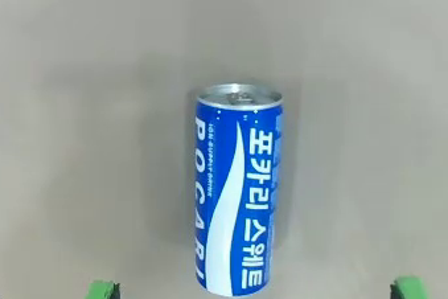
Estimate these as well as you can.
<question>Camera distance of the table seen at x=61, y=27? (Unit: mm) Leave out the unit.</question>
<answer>311</answer>
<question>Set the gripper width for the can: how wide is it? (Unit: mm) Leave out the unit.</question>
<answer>51</answer>
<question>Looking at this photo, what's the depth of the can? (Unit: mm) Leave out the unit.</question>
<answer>278</answer>
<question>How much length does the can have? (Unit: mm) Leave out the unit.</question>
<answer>137</answer>
